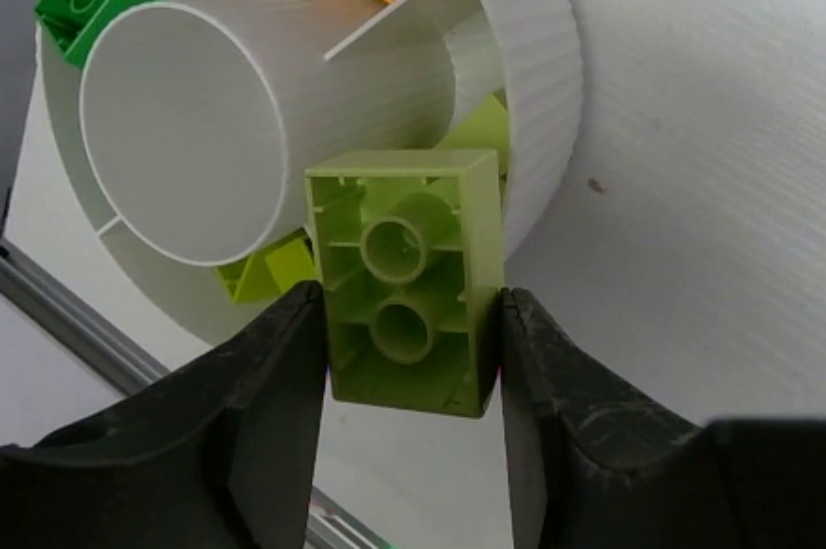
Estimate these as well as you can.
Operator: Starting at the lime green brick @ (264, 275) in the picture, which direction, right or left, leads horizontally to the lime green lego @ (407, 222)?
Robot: right
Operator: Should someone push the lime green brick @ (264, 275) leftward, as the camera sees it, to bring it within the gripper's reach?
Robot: no
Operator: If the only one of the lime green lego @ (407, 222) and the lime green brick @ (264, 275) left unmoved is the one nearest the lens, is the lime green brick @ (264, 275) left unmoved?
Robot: no
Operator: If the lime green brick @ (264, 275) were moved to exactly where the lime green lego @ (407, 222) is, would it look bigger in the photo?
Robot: yes
